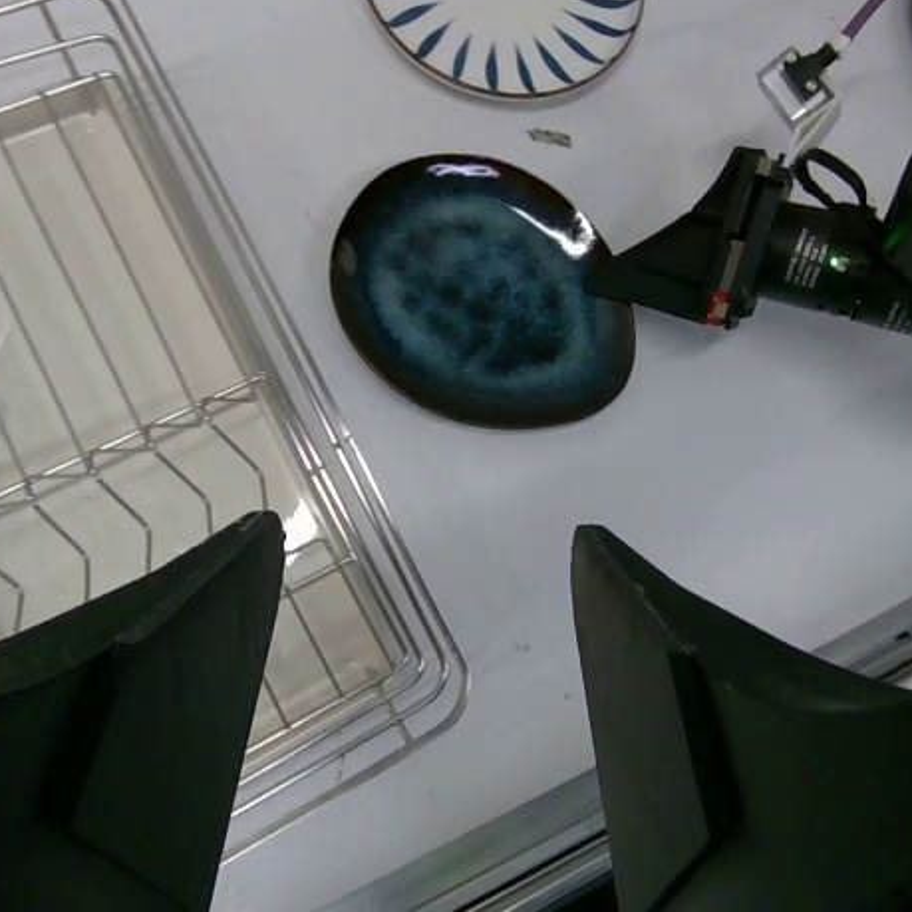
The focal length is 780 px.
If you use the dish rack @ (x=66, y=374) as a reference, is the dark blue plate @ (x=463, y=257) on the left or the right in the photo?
right
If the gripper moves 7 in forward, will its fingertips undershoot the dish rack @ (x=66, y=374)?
Yes
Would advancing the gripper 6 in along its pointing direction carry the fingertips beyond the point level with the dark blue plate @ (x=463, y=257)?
No
